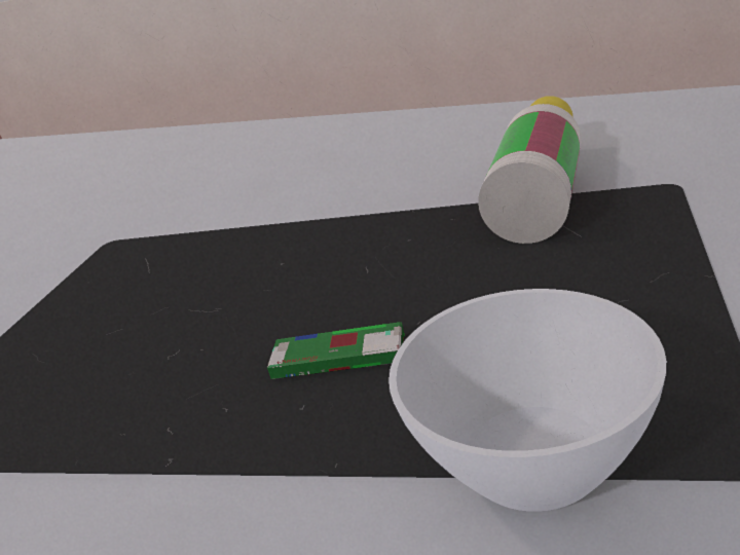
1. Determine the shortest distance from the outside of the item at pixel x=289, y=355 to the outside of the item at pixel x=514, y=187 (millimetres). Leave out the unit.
86
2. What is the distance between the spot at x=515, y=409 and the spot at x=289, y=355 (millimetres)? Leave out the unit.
104
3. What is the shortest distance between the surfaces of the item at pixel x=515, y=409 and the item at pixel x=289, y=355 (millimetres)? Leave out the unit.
46
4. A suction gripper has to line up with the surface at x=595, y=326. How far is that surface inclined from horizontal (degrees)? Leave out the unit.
73
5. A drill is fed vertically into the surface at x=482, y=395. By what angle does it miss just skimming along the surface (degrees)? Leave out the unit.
30
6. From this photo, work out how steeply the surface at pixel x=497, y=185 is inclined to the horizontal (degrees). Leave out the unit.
90
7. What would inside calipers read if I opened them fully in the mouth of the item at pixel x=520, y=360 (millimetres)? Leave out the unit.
78
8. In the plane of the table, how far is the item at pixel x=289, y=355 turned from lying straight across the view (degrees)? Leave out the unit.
4
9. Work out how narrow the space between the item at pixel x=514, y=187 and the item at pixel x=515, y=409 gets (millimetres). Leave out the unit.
111
